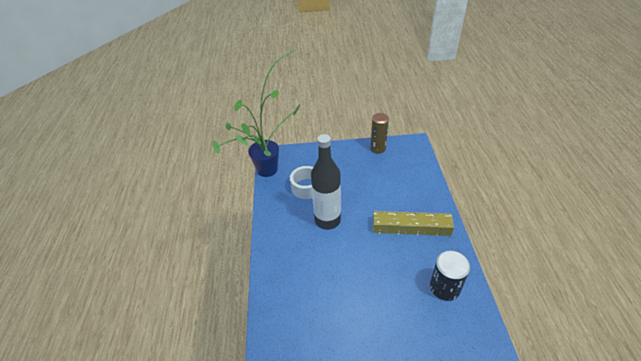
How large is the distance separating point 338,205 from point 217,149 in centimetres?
36.7

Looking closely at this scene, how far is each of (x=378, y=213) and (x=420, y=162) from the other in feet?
0.956

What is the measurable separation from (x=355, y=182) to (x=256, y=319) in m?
0.513

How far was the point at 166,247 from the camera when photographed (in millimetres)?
2001

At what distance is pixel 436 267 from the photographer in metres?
0.933

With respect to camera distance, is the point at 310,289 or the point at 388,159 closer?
the point at 310,289

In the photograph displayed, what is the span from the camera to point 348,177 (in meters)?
1.280

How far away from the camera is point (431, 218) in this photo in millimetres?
1106

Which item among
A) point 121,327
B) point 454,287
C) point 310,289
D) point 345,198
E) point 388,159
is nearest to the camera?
point 454,287

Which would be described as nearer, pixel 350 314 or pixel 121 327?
pixel 350 314

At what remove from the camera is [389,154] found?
1.348 metres

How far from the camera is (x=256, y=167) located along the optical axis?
50.12 inches

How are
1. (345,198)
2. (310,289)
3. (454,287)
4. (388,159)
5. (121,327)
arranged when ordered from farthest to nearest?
(121,327) → (388,159) → (345,198) → (310,289) → (454,287)

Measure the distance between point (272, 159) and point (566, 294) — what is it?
1.415m

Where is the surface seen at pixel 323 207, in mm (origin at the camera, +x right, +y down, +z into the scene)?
(9, 71, 1073)

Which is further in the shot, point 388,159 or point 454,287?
point 388,159

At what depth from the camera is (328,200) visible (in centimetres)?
105.1

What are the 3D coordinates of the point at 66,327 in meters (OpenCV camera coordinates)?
(-1.085, 0.627, 1.730)

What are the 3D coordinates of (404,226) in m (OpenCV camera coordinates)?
(0.227, 0.124, 1.094)

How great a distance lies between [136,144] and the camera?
8.429 ft

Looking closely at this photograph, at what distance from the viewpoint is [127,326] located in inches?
67.75

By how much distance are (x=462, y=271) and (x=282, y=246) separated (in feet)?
1.537

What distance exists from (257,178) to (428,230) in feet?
1.801
